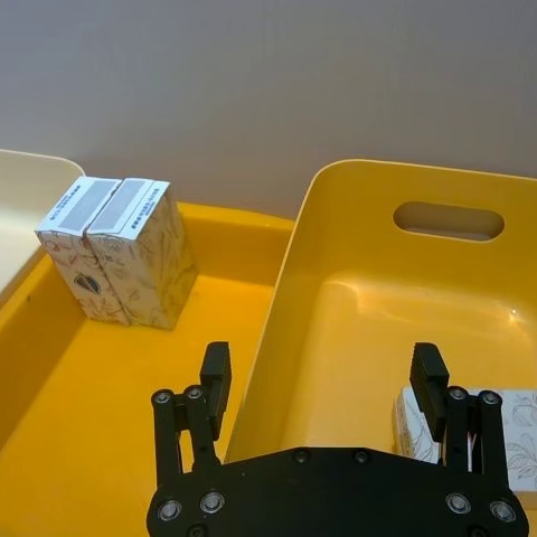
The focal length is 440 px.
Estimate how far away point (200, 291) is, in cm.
37.4
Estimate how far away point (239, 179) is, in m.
0.354
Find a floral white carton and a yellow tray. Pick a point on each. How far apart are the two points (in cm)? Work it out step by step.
Floral white carton: pixel (138, 237), depth ≈ 27.4 cm
Yellow tray: pixel (45, 430), depth ≈ 29.2 cm
Difference across the image ≈ 14.6 cm
Depth difference = 29.2 − 27.4 = 1.8 cm
Total distance = √(difference across the image² + depth difference²) = √(14.6² + 1.8²) = 14.7 cm
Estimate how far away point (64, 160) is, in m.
0.372
